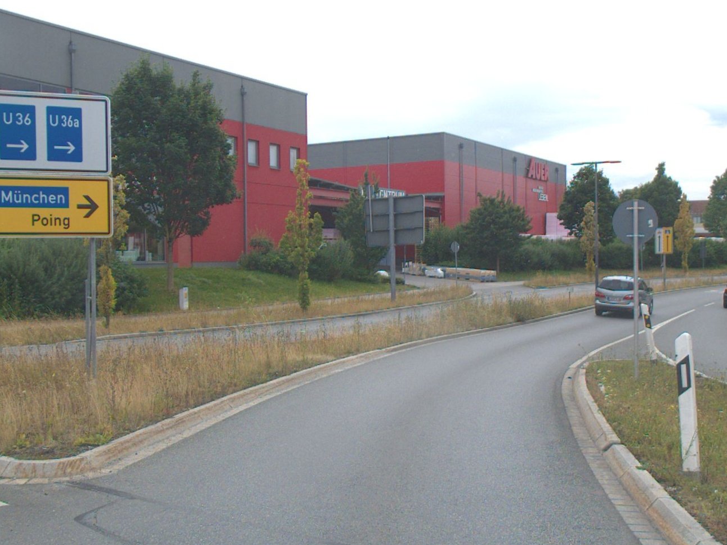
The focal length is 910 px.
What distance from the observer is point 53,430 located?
326 inches

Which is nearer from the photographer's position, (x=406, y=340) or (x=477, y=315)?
(x=406, y=340)

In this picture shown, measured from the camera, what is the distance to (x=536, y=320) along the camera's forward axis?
111 ft

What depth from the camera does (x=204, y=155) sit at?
1549 inches

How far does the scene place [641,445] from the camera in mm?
8315

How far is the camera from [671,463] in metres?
7.59

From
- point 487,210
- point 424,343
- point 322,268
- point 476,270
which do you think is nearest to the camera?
point 424,343

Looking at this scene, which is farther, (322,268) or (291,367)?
(322,268)

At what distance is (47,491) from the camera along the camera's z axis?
22.2ft

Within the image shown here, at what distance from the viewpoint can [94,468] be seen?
7328mm

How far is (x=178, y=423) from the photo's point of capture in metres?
9.57

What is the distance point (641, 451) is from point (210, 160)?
32.0m

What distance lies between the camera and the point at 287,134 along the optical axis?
2303 inches

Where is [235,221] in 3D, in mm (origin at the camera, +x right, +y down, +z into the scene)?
(-7596, -2878, 53727)

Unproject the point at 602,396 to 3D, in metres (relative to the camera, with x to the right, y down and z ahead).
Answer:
(3.17, 1.57, 12.15)

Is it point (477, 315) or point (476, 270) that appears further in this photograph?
point (476, 270)

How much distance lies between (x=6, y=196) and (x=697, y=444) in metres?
7.80

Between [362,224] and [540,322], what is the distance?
24.4 meters

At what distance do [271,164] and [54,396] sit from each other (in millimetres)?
48859

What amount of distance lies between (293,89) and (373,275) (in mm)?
12537

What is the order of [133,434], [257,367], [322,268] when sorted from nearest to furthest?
[133,434] → [257,367] → [322,268]

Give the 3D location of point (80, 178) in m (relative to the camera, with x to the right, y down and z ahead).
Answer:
(-3.33, -1.06, 10.64)

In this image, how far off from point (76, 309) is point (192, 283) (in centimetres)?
1171
